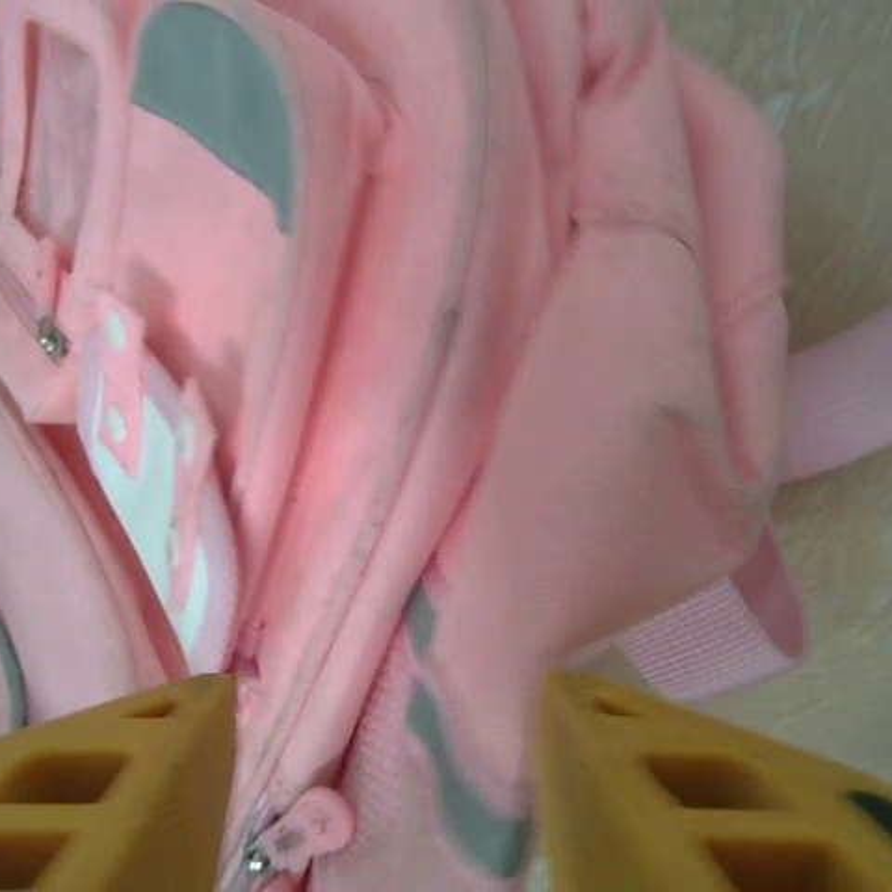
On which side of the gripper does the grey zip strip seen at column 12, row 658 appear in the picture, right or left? left
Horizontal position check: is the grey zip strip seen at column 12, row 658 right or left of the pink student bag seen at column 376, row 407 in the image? left
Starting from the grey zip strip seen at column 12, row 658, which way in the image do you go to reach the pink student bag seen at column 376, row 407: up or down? up
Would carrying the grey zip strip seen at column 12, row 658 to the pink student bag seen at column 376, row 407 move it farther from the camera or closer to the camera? closer
